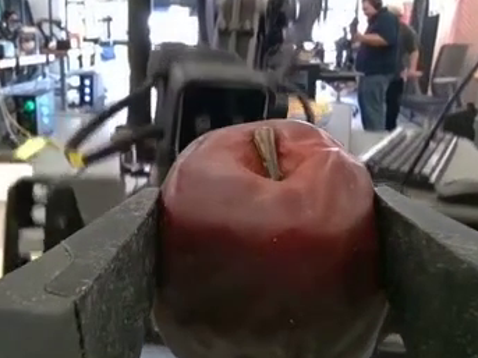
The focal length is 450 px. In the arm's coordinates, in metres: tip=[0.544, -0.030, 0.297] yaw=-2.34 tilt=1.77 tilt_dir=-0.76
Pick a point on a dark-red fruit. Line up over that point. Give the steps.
Dark-red fruit: pixel (266, 248)
Spot straight below the gripper: (266, 216)
Gap right in the picture ~ -0.002 m
Gap up in the picture ~ -0.018 m
Picture right, in the arm's axes = (cos(yaw), sin(yaw)) = (cos(-2.34), sin(-2.34)) = (-0.696, -0.718)
Picture up, in the arm's axes = (-sin(yaw), cos(yaw)) = (0.718, -0.696)
Move = gap right * picture right + gap up * picture up = -0.002 * (-0.696, -0.718) + (-0.018) * (0.718, -0.696) = (-0.012, 0.014) m
Target = tip + move = (0.544, -0.030) + (-0.012, 0.014) = (0.532, -0.016) m
Distance to move = sqrt((-0.012)**2 + 0.014**2) = 0.018 m
Already lined up (within 0.02 m)? 0.018 < 0.02, so yes
